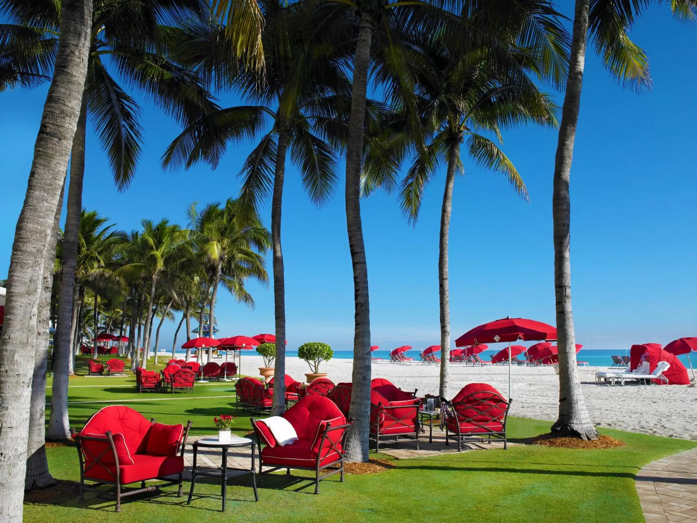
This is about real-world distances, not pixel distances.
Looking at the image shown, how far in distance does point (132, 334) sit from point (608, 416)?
32.7m

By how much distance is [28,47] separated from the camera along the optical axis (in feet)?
32.3

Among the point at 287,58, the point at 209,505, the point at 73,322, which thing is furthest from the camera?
the point at 73,322

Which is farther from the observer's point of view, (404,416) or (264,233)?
(264,233)

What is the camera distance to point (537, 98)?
1188 centimetres

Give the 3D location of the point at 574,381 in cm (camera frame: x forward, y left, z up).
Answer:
(954, -410, -219)

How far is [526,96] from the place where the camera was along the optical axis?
12.2 m

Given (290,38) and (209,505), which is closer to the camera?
(209,505)

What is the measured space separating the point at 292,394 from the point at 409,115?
7870mm

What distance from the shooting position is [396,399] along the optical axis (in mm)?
9938

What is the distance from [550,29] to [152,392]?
17.4m

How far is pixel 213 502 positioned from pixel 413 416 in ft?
14.7

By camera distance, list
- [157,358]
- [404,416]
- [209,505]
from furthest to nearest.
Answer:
[157,358] > [404,416] > [209,505]

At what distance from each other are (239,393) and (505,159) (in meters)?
10.0

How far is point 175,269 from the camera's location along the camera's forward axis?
3319cm

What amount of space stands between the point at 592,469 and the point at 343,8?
29.0ft

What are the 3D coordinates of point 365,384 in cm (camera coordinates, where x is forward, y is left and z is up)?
(796, -26, -186)

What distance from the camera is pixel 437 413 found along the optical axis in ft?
38.9

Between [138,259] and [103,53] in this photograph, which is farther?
[138,259]

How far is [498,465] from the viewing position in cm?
761

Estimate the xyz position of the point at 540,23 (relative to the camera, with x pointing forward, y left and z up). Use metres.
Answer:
(9.66, -3.53, 4.38)

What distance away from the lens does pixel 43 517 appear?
509cm

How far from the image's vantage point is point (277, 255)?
11906mm
